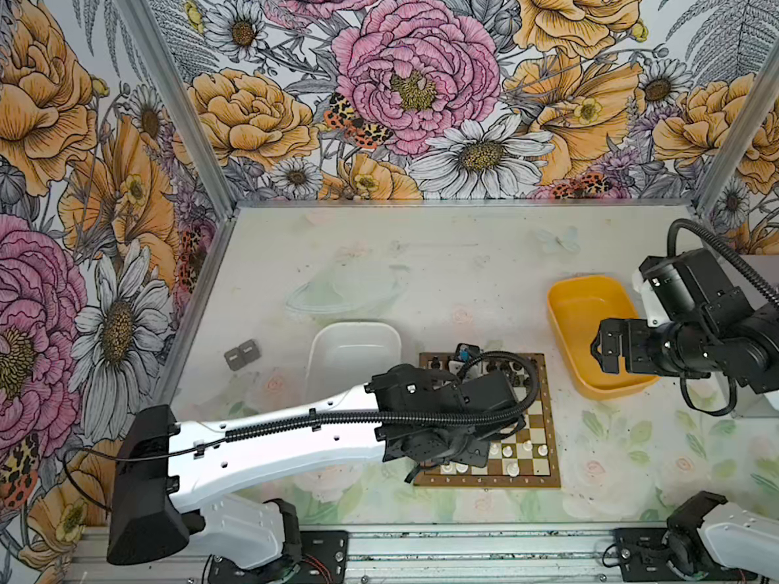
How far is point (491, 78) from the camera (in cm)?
103.8
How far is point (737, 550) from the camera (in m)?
0.595
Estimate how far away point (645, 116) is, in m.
1.102
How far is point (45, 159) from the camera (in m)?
0.712
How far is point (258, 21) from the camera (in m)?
0.945
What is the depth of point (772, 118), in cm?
103.8
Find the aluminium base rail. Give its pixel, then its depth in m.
(383, 559), 0.766 m
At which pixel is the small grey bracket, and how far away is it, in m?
(248, 351), 0.960 m
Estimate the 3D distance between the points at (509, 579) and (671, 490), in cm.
30.0
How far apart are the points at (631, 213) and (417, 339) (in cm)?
63.9
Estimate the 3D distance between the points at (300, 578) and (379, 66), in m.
0.899
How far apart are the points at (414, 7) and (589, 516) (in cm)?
92.8
